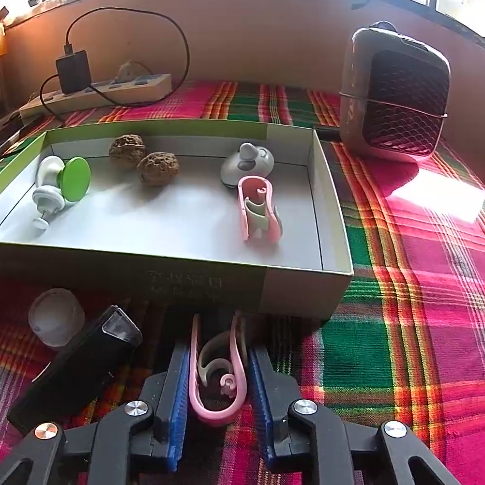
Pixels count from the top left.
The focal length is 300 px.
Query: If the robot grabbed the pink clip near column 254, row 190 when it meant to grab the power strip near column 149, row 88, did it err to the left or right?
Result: Right
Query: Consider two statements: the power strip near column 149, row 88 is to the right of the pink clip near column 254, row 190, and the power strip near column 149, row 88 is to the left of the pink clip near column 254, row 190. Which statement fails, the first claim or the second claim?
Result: The first claim
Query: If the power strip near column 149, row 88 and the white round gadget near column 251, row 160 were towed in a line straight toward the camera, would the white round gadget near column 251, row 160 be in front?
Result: Yes
